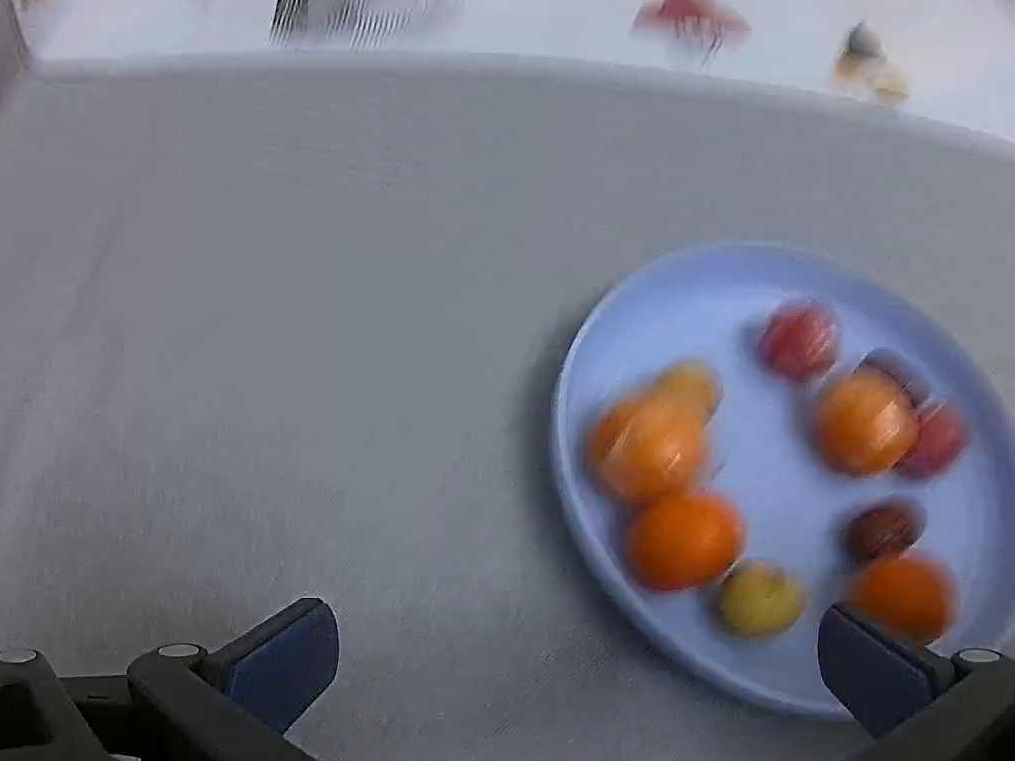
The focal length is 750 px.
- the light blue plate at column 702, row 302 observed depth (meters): 0.306
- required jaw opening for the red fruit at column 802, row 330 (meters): 0.032
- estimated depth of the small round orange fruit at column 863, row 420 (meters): 0.265
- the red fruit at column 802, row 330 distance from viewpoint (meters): 0.289
